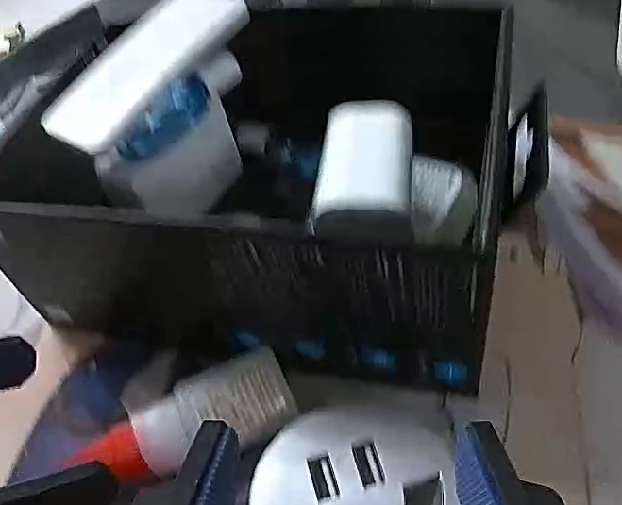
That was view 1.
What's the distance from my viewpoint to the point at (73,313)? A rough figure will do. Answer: Roughly 8in.
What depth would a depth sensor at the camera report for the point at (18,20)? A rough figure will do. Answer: The point at (18,20) sits about 69in away.
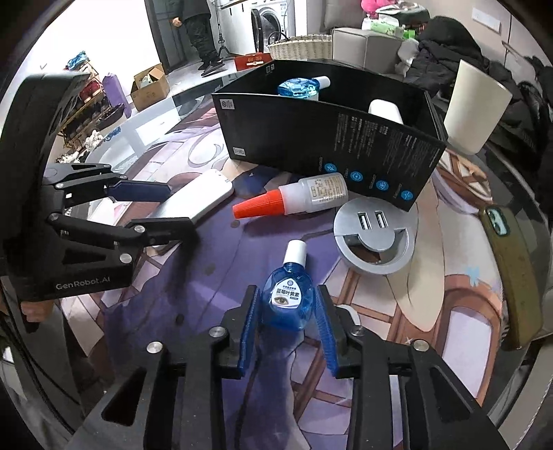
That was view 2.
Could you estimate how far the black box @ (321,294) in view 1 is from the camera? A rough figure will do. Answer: 6in.
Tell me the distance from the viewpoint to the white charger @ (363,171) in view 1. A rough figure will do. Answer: About 6in from the camera.
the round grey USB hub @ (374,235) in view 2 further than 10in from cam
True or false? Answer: false
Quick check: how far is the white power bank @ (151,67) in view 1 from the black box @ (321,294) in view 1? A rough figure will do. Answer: They're about 4in apart.
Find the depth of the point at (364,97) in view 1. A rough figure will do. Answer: Looks like 9in.
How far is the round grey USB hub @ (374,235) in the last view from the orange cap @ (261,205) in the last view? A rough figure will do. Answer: approx 3in
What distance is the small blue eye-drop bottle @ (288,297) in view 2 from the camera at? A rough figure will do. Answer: It's 4in away.
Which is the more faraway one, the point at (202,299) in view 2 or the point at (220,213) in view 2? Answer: My answer is the point at (220,213) in view 2.
